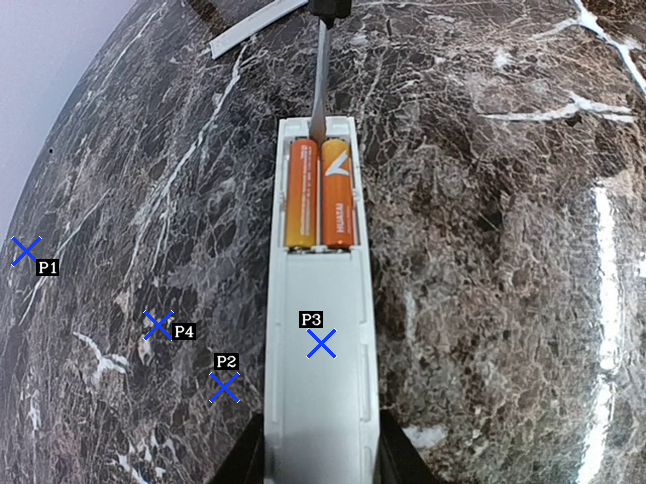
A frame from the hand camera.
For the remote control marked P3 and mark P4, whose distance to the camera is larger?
Mark P4 lies farther out.
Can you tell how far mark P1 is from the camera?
Roughly 27.4 cm from the viewpoint.
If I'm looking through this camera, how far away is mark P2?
13.1 cm or so.
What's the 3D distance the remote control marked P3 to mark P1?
Estimated: 35.5 cm.
